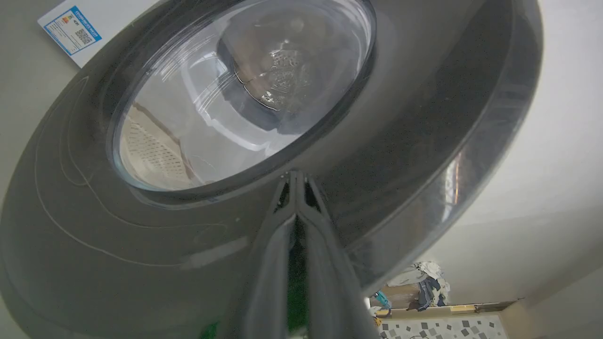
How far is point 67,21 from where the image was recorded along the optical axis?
0.449 m

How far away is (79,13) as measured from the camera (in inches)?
17.17

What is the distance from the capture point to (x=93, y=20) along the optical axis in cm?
44.5
